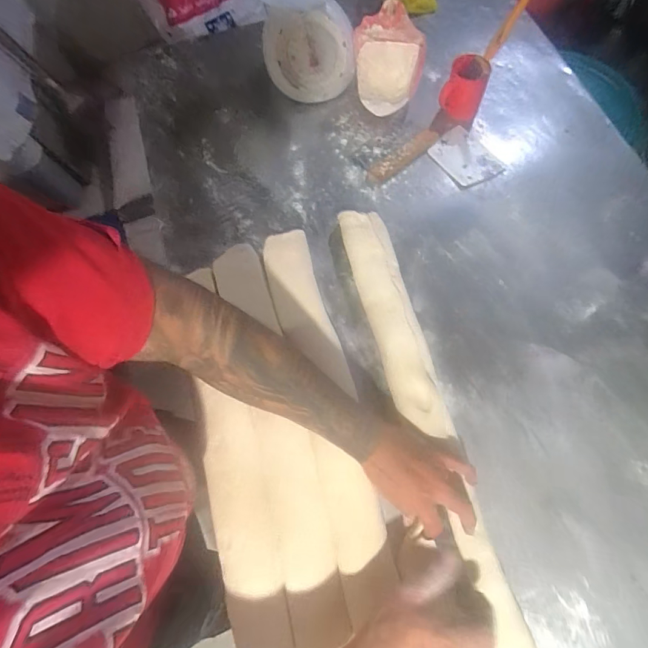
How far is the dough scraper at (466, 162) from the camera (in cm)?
69.8
